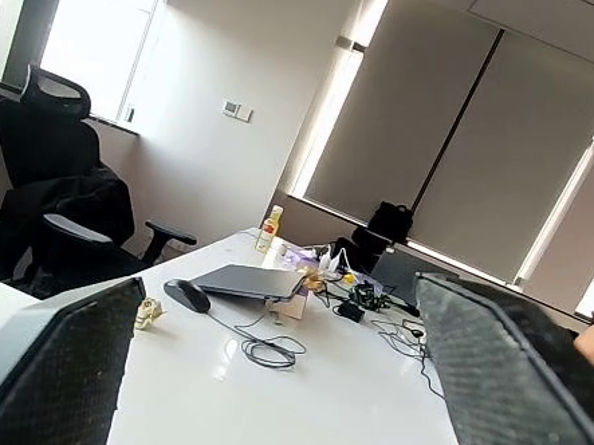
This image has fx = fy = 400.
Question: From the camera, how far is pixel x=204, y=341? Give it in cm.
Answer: roughly 64.6 centimeters

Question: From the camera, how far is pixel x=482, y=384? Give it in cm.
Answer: roughly 7.0 centimeters

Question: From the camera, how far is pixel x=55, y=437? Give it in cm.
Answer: roughly 5.9 centimeters

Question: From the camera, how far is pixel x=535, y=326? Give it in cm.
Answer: roughly 6.6 centimeters

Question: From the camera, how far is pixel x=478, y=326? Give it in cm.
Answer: roughly 7.3 centimeters

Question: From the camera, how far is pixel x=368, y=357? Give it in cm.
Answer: roughly 92.9 centimeters

